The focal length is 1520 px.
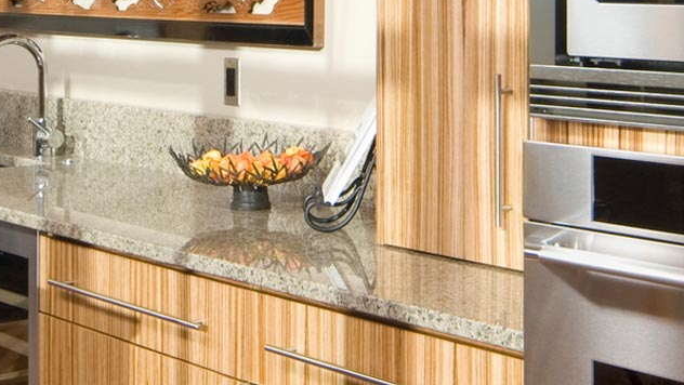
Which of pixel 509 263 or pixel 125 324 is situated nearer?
pixel 509 263

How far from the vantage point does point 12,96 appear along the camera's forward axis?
4357 mm

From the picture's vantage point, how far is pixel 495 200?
7.52 feet

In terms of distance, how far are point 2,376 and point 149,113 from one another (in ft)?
2.88

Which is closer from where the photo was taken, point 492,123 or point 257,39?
point 492,123

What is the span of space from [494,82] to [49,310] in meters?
1.14

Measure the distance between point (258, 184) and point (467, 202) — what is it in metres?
0.72

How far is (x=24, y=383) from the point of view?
3.10 meters

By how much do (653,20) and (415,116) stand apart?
664 millimetres

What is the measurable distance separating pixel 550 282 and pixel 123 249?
40.8 inches

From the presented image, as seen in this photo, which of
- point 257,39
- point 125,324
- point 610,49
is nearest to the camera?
point 610,49

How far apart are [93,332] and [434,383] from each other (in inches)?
37.8

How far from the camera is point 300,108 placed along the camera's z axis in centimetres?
334

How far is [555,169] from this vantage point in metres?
1.94

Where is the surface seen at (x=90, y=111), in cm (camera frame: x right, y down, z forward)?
(-66, -21, 402)

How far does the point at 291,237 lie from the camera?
2.74 metres

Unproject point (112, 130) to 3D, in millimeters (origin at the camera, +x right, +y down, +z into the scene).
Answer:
(-594, -160, 3942)

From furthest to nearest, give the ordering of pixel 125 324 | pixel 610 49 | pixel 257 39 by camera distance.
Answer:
1. pixel 257 39
2. pixel 125 324
3. pixel 610 49

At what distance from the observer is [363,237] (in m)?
2.71

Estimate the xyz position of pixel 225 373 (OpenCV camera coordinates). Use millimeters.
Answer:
(-193, 301, 2507)

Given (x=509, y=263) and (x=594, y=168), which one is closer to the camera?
(x=594, y=168)

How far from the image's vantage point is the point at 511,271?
2.30 m

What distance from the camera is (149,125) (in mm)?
3799
